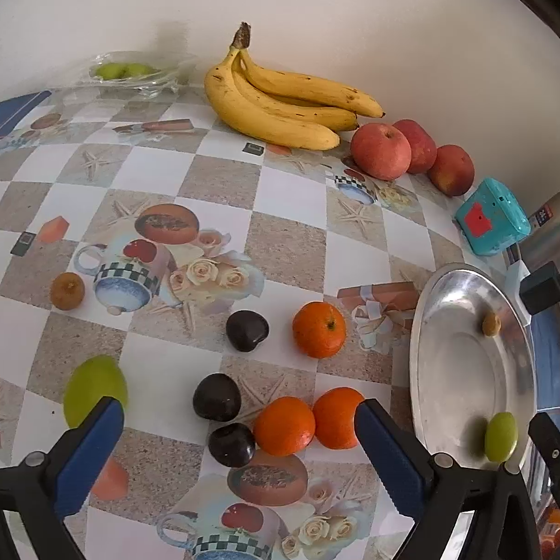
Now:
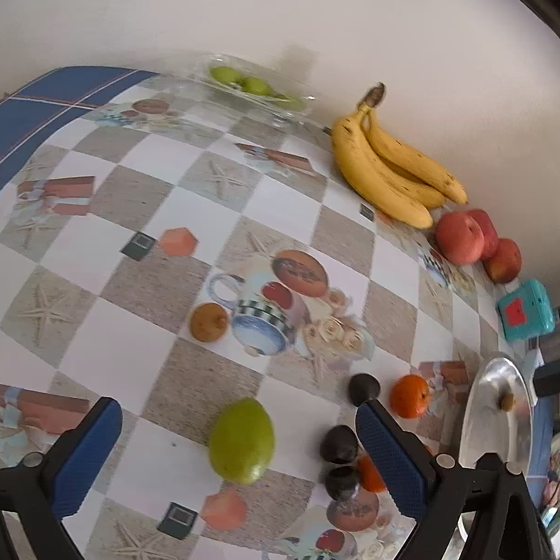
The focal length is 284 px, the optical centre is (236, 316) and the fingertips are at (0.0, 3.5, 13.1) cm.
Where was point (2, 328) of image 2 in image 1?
out of view
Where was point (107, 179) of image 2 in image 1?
[3, 197]
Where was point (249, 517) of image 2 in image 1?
[132, 486]
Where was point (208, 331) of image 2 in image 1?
[59, 298]
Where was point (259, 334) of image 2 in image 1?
[120, 293]
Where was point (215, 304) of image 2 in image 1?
[69, 273]
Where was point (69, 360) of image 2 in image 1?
out of view
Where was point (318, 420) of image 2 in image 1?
[194, 373]
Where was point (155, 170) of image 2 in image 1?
[38, 176]
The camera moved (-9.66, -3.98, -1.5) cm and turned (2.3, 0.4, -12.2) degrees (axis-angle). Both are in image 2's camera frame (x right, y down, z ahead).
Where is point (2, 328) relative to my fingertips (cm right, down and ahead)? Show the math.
In image 1: out of view, so can't triangulate
Depth ≈ 16.2 cm
Right of the camera ≈ -17.9 cm
Down from the camera ≈ 0.9 cm
From the fingertips = (right, down, depth) − fingertips = (-17.9, 0.9, 16.2) − (0.0, 3.5, 13.1) = (-17.9, -2.6, 3.1) cm
Between the fingers? no
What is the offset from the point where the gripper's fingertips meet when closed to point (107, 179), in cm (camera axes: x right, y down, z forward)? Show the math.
In image 1: (3, 197)
Lens distortion: too large to triangulate
Depth ≈ 22.5 cm
Right of the camera ≈ -12.1 cm
Down from the camera ≈ -12.9 cm
From the fingertips = (right, down, depth) − fingertips = (-12.1, -12.9, 22.5) − (0.0, 3.5, 13.1) = (-12.1, -16.4, 9.4) cm
Between the fingers? no
